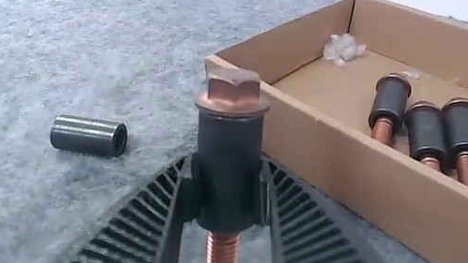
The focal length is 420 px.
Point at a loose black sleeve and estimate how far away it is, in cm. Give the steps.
Location: (89, 134)
Opposite edges: (51, 131), (126, 141)
Size in pixels = √((126 - 51)² + (141 - 131)²) = 76 px
Actual size ≈ 3.5 cm
Distance = focal length · actual size / size in pixels = 420 · 3.5 / 76 = 19.3 cm
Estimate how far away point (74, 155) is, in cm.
20.9
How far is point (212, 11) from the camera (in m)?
0.371
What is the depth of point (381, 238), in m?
0.177
